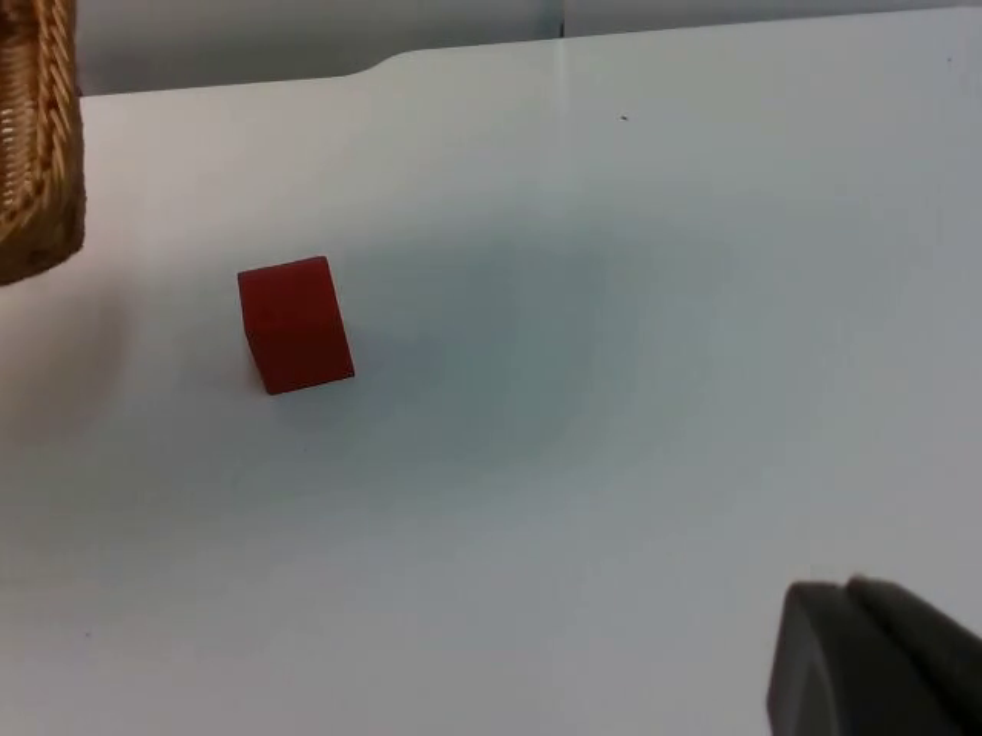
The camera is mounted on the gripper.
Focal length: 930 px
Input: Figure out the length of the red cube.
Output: about 0.067 m
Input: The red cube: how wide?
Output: about 0.048 m
